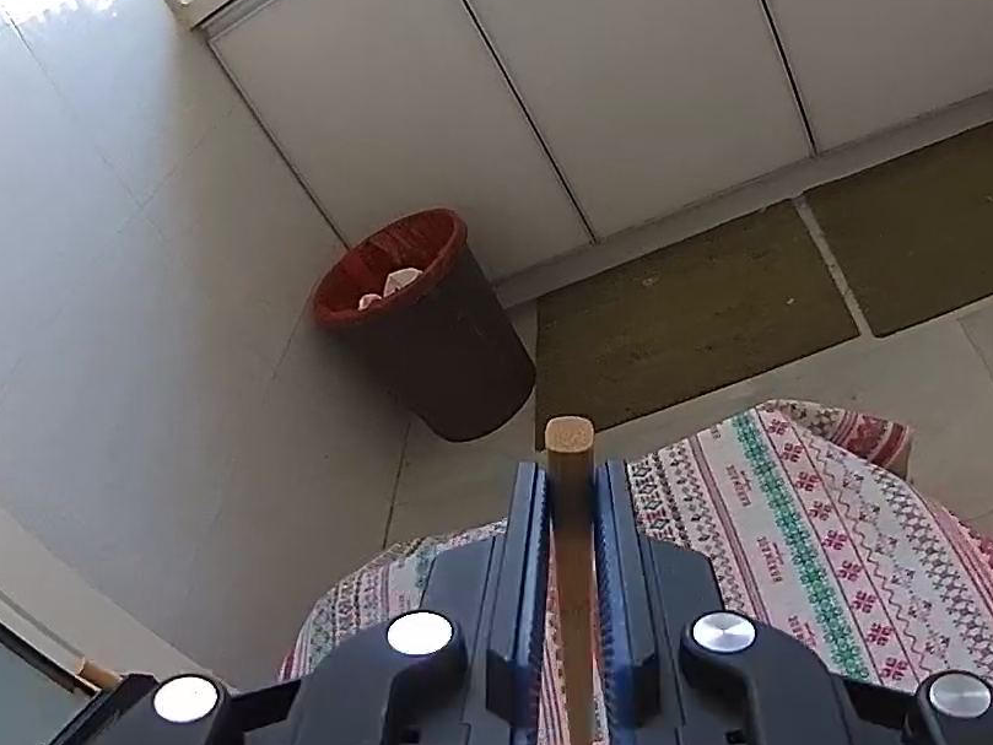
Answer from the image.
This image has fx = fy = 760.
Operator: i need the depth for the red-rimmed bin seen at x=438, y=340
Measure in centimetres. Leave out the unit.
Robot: 107.0
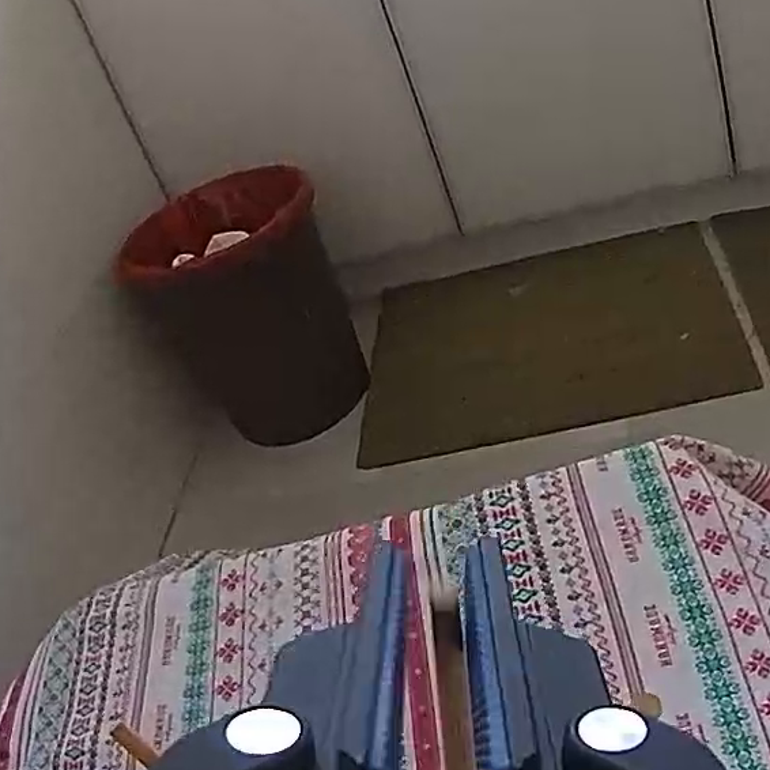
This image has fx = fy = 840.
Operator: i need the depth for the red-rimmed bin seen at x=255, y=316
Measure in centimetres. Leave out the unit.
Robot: 97.0
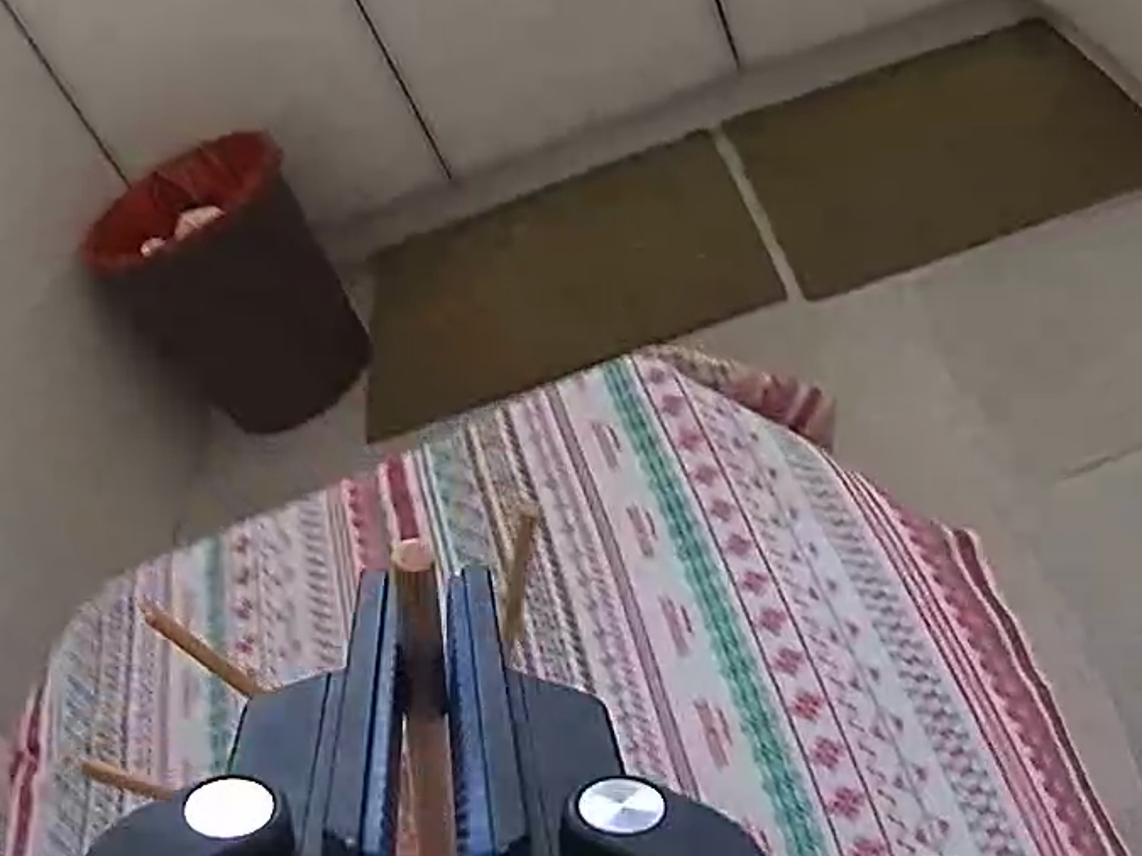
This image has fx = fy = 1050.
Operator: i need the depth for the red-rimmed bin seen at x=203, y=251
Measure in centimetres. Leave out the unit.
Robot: 109.3
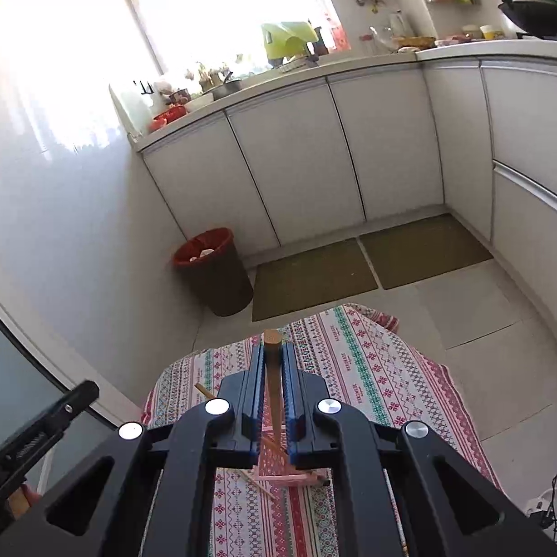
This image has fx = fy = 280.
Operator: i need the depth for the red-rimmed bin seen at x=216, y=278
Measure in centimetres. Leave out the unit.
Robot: 104.1
